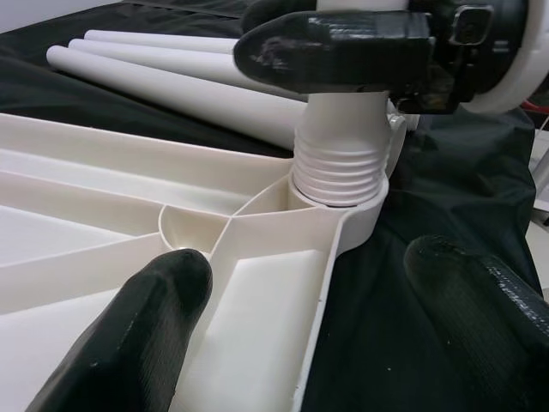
The distance between the lens and the point at (326,27) is 10.8 cm.
The point at (22,282) appears at a camera distance of 15.4 cm.
The point at (349,187) is at a depth of 17.3 cm.
The depth at the point at (515,83) is 12.2 cm.
